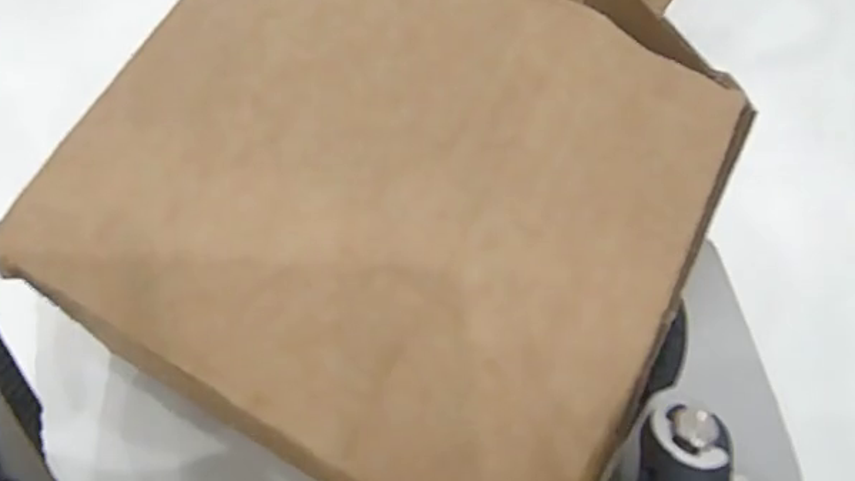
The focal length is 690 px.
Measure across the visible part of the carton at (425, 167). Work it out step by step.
Actual size ≈ 8.2 cm
Edges: (173, 9), (670, 321)
Apparent size = √((670 - 173)² + (321 - 9)²) = 587 px
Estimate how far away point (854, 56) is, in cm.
21.3
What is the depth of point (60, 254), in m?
0.08
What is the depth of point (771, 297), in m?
0.18
